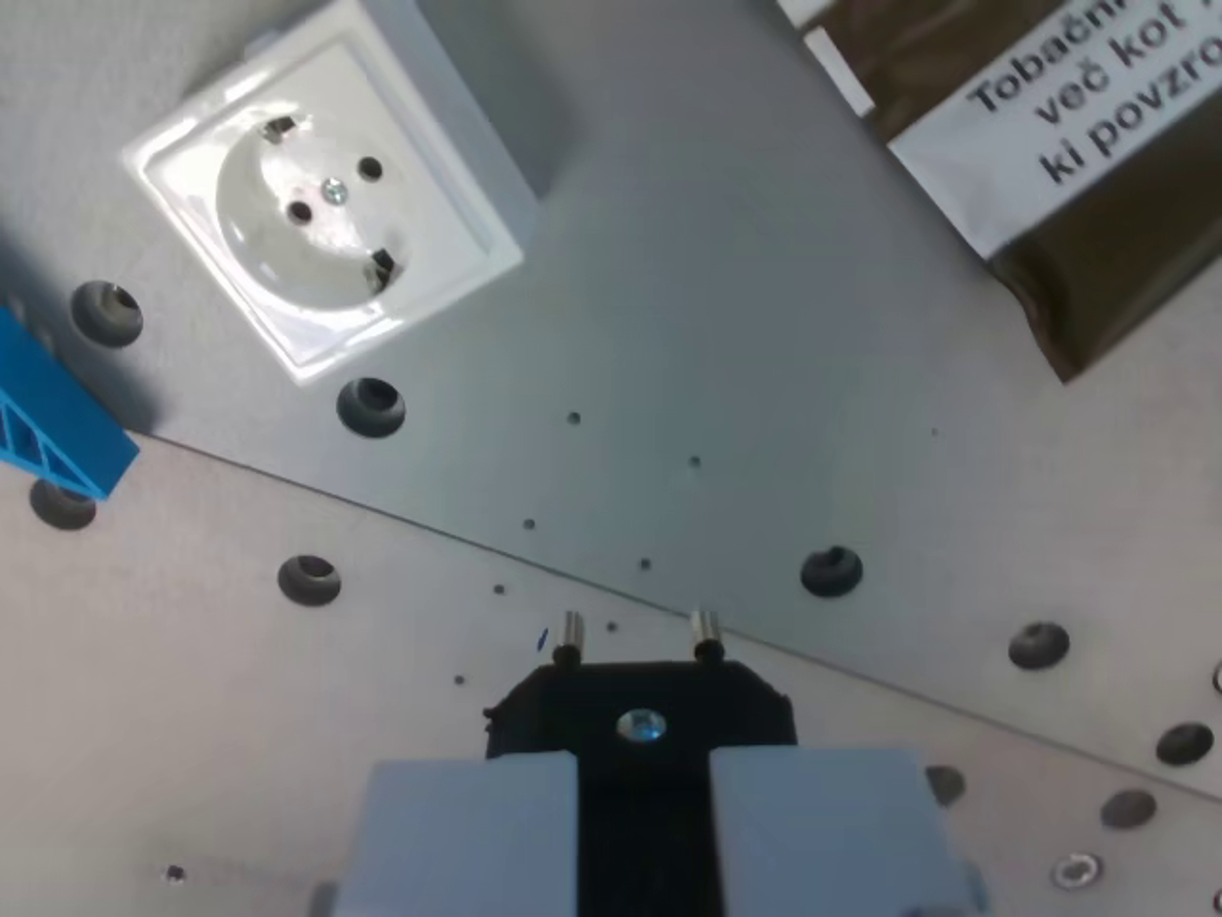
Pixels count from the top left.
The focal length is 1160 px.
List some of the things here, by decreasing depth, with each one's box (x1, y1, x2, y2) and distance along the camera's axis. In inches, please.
blue plastic part: [0, 308, 139, 501], 11.1 in
brown tobacco pouch: [781, 0, 1222, 380], 10.4 in
white power socket: [124, 0, 538, 382], 9.8 in

